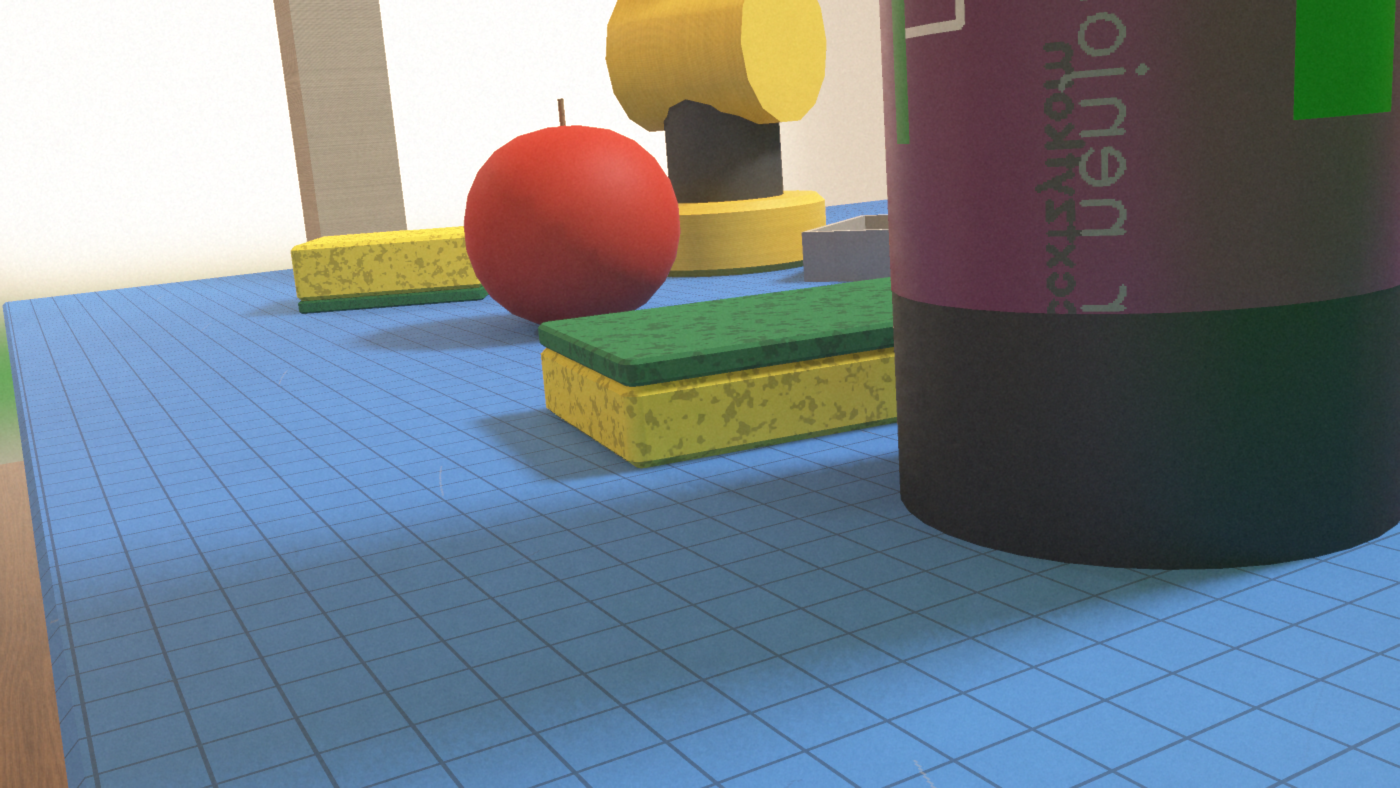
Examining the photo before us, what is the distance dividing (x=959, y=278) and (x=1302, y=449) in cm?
5.7

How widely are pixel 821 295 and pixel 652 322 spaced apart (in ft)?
0.173

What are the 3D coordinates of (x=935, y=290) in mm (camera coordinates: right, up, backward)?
(39, 17, -205)

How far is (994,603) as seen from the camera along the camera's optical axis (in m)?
0.182

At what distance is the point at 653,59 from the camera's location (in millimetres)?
607

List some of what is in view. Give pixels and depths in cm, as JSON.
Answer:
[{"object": "sponge", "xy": [725, 371], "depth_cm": 27.2}]

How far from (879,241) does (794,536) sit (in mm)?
341

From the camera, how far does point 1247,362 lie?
18.2cm

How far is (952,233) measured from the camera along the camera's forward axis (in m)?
0.199

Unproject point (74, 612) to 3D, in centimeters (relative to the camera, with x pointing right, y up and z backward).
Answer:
(-10.5, -3.7, -20.8)

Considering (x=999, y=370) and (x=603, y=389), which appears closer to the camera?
(x=999, y=370)

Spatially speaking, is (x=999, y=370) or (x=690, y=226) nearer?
(x=999, y=370)

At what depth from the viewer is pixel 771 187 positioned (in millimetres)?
625

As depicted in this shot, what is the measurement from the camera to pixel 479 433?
31.5cm

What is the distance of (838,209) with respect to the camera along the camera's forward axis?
99.0 centimetres

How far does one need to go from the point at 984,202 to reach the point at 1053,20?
0.029 m

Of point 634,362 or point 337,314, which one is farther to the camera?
point 337,314

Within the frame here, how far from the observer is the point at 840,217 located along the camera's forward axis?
0.910 meters
